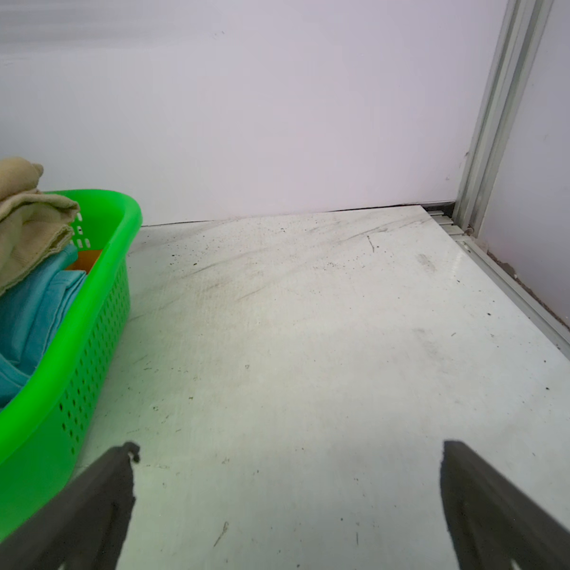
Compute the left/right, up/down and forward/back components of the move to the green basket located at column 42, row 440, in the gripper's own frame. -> Left 12.3 cm, down 5.2 cm and forward 4.8 cm
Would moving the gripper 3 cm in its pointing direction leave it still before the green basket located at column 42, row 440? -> Yes
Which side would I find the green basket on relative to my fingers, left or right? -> Left
